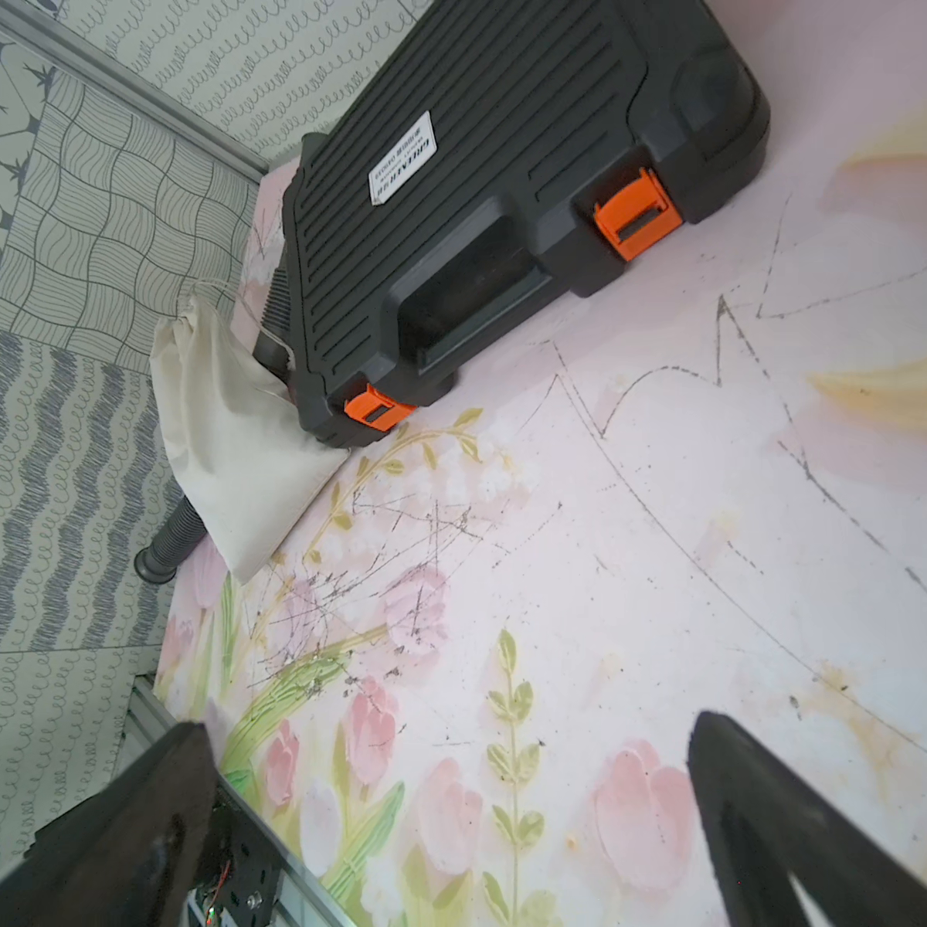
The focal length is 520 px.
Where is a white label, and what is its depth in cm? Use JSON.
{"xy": [414, 149], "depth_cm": 39.7}
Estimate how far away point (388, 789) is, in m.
0.397
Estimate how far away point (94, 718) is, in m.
0.707
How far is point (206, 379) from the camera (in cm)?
53.7
